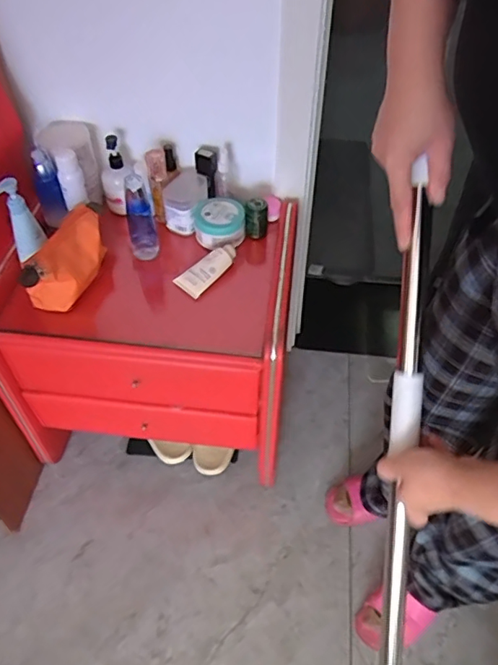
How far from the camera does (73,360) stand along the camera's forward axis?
88.9cm

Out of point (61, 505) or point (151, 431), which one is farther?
point (61, 505)

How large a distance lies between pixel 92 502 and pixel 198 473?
0.237 meters

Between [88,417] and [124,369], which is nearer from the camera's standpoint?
[124,369]

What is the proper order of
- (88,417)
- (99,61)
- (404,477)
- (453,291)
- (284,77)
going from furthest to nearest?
(99,61) > (88,417) > (284,77) > (453,291) > (404,477)

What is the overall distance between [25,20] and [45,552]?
105.5 centimetres

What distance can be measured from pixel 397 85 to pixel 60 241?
23.95 inches

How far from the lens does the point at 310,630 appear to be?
3.277ft

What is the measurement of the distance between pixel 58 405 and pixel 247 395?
0.376 metres

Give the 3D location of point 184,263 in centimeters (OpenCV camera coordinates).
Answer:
(-13.1, -14.0, 107.3)

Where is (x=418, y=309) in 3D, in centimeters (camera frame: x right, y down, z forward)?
(16.7, -2.3, 52.2)

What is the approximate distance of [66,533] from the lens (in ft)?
3.672

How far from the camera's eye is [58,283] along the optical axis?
2.829ft

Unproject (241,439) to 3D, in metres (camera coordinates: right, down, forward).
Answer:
(-0.015, 0.206, 1.027)

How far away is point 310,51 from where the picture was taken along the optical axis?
855 mm

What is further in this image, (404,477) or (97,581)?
(97,581)

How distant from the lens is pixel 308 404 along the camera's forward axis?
130.3cm

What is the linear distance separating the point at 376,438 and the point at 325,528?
24.1cm

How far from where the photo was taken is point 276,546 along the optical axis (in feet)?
3.610

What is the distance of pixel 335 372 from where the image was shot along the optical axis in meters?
1.364

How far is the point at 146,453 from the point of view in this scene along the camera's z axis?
4.054ft

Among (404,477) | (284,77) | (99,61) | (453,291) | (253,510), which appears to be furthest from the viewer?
(99,61)

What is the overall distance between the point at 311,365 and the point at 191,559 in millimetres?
546
